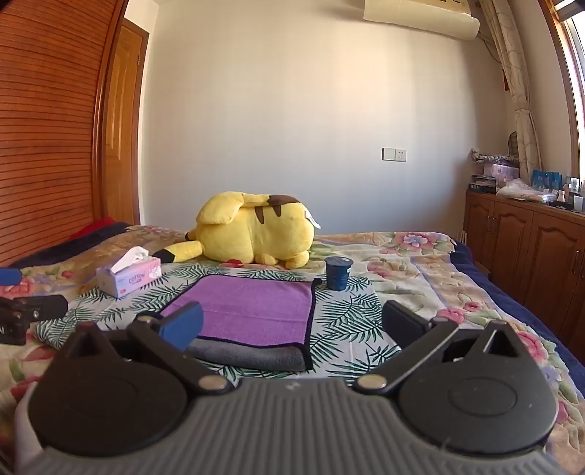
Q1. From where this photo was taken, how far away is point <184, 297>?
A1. 0.535 metres

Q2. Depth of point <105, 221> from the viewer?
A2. 0.943 metres

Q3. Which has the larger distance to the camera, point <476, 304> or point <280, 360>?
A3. point <476, 304>

